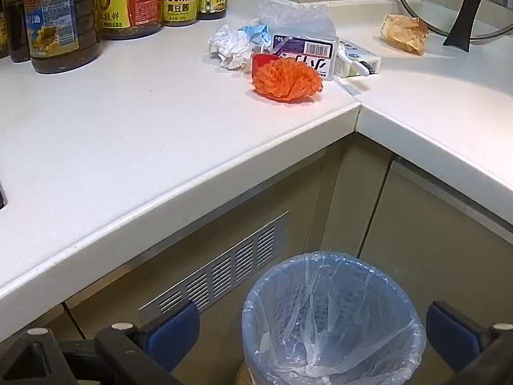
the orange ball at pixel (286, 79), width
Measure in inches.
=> Approximately 1.9 in.
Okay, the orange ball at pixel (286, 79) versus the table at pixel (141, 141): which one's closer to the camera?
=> The nearer one is the table.
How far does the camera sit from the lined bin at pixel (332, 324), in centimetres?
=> Roughly 64.8 cm.
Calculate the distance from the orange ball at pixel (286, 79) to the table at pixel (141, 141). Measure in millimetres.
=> It's about 166 mm.
